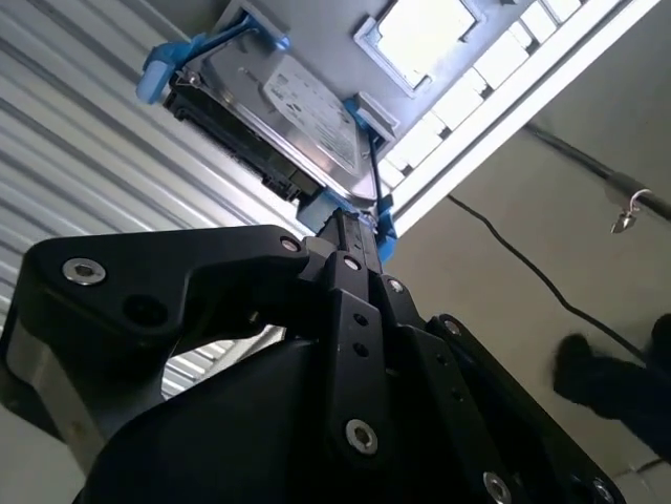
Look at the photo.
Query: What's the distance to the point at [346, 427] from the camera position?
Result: 6.5 cm
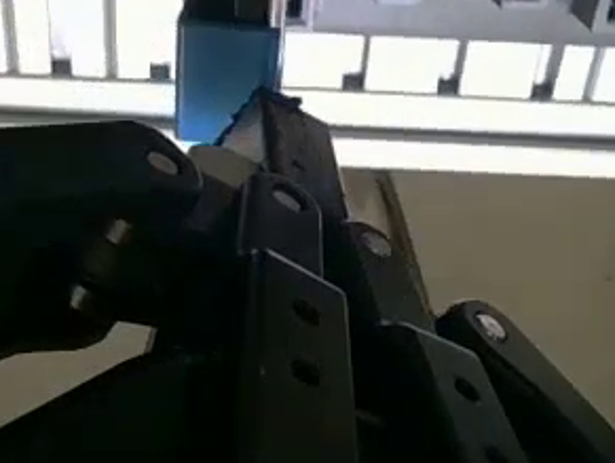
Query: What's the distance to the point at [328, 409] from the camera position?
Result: 8.3 cm
